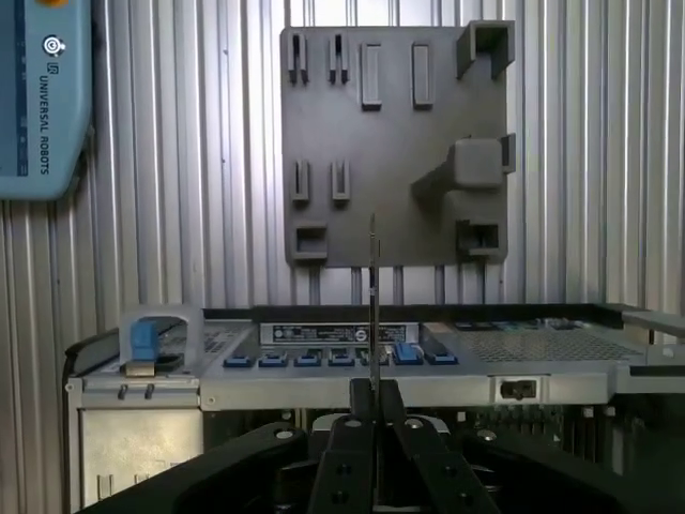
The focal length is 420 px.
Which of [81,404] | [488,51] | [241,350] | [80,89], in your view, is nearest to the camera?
[81,404]

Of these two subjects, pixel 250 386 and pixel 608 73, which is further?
pixel 608 73

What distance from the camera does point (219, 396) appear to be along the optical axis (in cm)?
22.4

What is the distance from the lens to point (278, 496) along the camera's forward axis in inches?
3.77

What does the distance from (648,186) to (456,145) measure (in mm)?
275

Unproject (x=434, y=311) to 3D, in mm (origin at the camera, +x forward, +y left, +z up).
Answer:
(384, -84, -45)

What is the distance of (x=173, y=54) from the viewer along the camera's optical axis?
1.246ft

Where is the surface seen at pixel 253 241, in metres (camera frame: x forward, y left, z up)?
(0.388, 0.081, 0.019)

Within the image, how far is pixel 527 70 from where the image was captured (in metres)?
0.39

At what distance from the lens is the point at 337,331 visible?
37.9 cm

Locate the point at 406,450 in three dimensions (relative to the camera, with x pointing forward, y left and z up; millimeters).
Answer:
(95, -15, -43)

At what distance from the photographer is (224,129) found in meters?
0.38

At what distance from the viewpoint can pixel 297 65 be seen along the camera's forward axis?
36.9 cm

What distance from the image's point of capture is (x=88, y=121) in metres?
0.35

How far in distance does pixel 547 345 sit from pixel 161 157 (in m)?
0.36

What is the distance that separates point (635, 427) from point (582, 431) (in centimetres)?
4.1

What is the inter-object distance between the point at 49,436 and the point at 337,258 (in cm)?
31.1

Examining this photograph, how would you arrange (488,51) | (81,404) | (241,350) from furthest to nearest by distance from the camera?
1. (488,51)
2. (241,350)
3. (81,404)

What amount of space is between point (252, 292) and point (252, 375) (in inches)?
6.55

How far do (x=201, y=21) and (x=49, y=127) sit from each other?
0.16 metres

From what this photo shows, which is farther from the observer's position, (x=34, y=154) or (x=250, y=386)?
(x=34, y=154)

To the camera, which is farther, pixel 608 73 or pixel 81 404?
pixel 608 73

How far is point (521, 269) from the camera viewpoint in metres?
0.40
